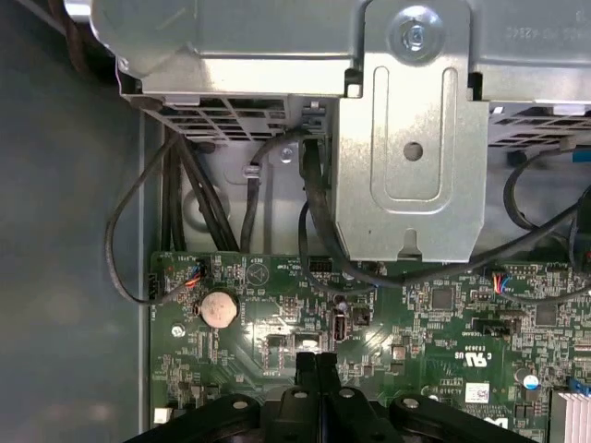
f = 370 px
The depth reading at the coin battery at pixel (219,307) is 198 mm.
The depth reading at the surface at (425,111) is 117 mm.
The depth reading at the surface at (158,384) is 206 mm.
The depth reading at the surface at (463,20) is 115 mm.
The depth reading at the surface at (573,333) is 201 mm.
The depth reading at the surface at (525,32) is 116 mm.
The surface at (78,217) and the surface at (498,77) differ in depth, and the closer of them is the surface at (498,77).
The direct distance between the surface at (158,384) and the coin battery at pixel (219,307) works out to 59 mm.
